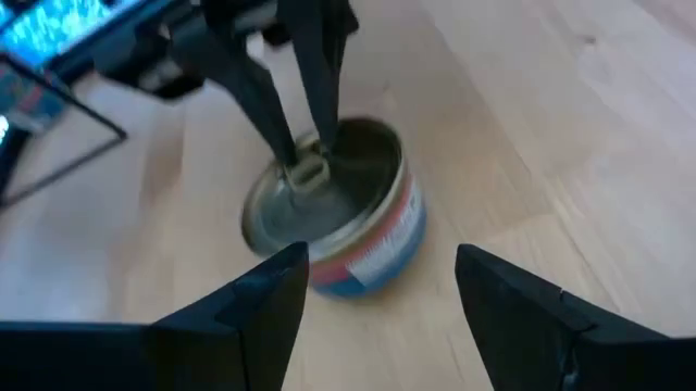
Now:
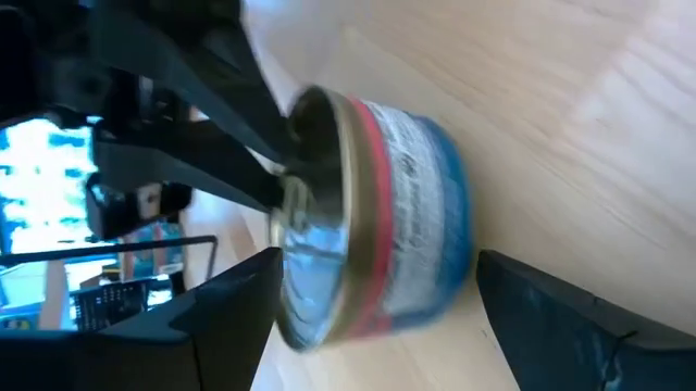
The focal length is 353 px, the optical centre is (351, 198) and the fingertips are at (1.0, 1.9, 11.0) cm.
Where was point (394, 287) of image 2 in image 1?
[366, 258]
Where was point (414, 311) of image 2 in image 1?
[360, 280]
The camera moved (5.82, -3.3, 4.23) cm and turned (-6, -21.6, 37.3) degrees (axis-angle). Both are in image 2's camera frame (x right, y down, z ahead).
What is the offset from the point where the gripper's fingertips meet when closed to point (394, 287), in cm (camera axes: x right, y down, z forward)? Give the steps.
In image 1: (366, 258)
Lens distortion: small
Corrected for the turn = (366, 258) rotated by (6, 21.6, -37.3) degrees = (524, 159)
Parallax in x = 524 − 394 = 130 px
Pixels from centre = 524 − 351 = 173 px
Depth = (focal length × move right − pixels from centre × move ahead) ÷ parallax = (353 × 5.82 − 173 × 4.23) ÷ 130 = (2054.46 − 731.79) ÷ 130 = 1322.67 ÷ 130 = 10.2 cm
Right of the camera = (x − centre x) × depth ÷ focal length = (394 − 351) × 10.2 ÷ 353 = 1.2 cm
Down from the camera = (y − centre y) × depth ÷ focal length = (287 − 198) × 10.2 ÷ 353 = 2.6 cm
Offset = (right, down, depth) − fingertips = (1.2, 2.6, 10.2) − (1.0, 1.9, 11.0) = (0.2, 0.7, -0.8) cm
If I closed now, would that point be between the fingertips? yes
